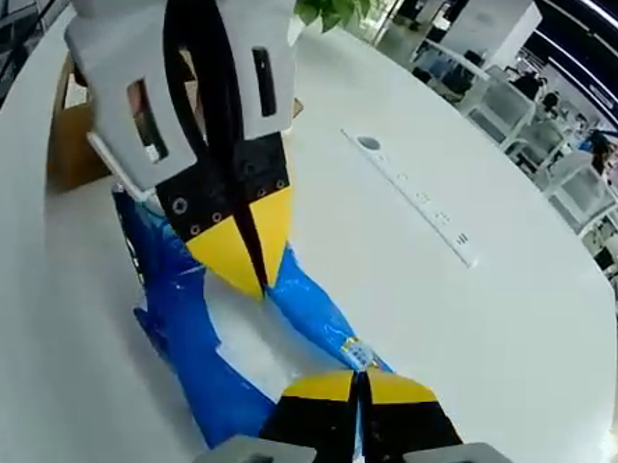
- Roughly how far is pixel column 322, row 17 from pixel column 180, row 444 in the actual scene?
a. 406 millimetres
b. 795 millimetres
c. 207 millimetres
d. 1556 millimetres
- b. 795 millimetres
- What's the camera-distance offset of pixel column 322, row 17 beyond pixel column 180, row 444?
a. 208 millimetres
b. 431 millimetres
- b. 431 millimetres
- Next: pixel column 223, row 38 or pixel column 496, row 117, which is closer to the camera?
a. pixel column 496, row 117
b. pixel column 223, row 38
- b. pixel column 223, row 38
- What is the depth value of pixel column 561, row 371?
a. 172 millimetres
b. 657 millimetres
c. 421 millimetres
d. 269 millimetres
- d. 269 millimetres
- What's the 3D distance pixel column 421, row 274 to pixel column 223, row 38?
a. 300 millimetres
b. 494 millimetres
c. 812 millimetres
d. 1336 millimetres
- a. 300 millimetres
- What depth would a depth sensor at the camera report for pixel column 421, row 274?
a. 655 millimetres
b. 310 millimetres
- b. 310 millimetres
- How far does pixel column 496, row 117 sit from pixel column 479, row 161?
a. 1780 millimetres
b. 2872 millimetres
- a. 1780 millimetres
